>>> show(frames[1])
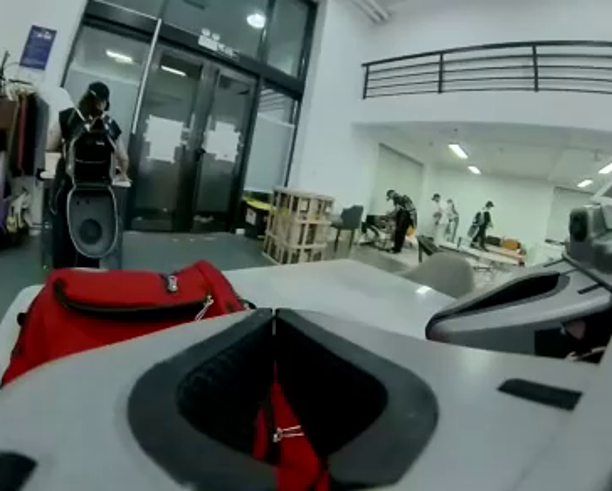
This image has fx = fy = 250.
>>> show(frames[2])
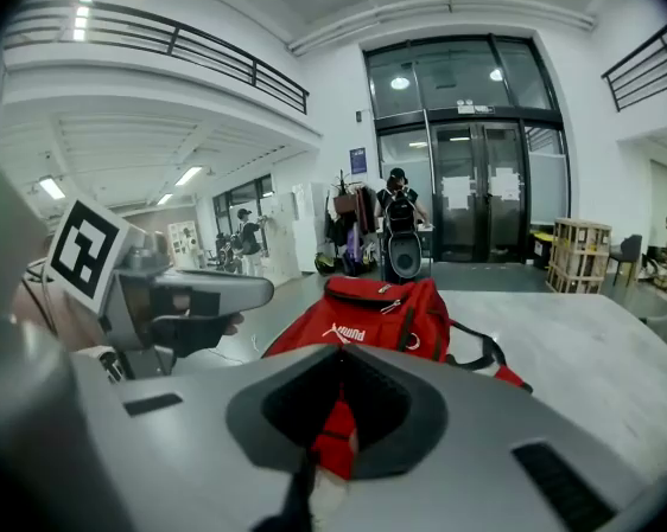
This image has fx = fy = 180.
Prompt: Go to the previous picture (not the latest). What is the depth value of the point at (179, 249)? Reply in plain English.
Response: The distance between the camera and the point at (179, 249) comes out to 9.0 ft.

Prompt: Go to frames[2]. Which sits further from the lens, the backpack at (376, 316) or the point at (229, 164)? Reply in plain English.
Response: In terms of distance to the camera, between the point at (229, 164) and the backpack at (376, 316) the larger belongs to the point at (229, 164).

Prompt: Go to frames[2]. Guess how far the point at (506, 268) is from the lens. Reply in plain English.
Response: The point at (506, 268) has a depth from the camera of 7.4 ft.

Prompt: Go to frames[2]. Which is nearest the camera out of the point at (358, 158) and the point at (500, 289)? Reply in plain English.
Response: Of the point at (500, 289) and the point at (358, 158), the one nearer the lens is the point at (500, 289).

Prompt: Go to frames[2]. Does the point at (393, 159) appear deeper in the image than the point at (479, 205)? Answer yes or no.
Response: yes

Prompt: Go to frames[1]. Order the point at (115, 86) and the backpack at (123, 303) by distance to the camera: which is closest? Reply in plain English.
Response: Of the point at (115, 86) and the backpack at (123, 303), the lower depth value goes to the backpack at (123, 303).

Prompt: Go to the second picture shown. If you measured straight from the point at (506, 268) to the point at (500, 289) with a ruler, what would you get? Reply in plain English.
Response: A string stretched from the point at (506, 268) to the point at (500, 289) would measure 3.0 ft.

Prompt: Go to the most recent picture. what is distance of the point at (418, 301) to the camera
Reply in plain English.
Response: Seen from the camera, the point at (418, 301) lies at a depth of 1.2 ft.

